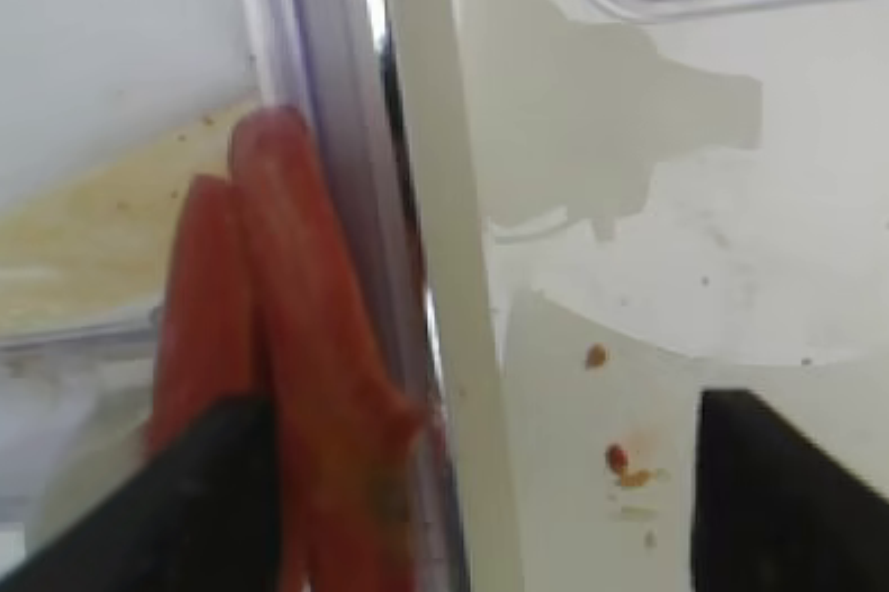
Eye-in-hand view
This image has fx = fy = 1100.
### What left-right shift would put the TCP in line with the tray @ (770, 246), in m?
0.048 m to the right.

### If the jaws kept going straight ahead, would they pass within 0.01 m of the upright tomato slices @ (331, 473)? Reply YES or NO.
NO.

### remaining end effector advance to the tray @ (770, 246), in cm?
6.5 cm.

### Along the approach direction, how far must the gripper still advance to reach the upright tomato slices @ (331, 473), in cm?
1.6 cm.

